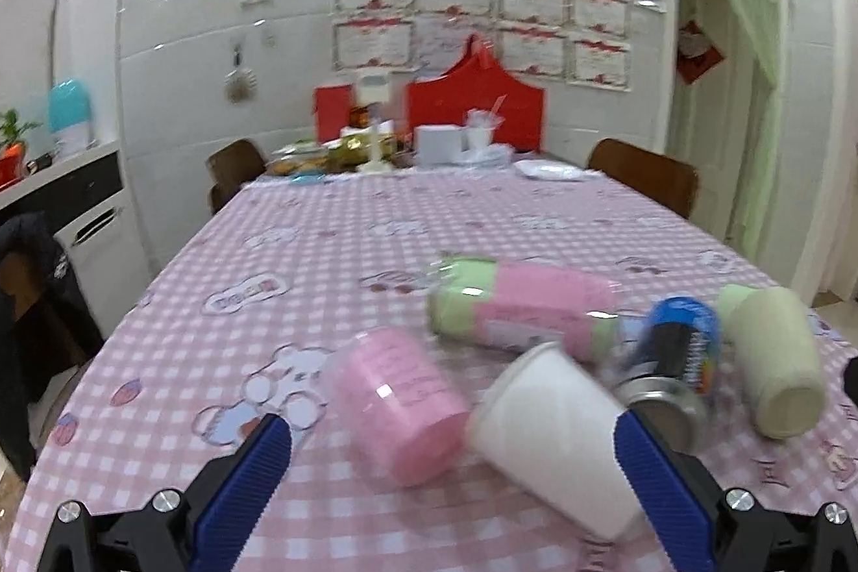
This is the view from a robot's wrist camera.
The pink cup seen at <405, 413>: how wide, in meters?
Around 0.055 m

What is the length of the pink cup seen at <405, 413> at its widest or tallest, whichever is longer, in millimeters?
Around 84 mm

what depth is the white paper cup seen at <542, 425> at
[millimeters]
Around 170 mm

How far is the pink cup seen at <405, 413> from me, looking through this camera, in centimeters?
Around 17.9 cm

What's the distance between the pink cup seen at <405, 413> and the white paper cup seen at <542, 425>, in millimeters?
Around 62 mm

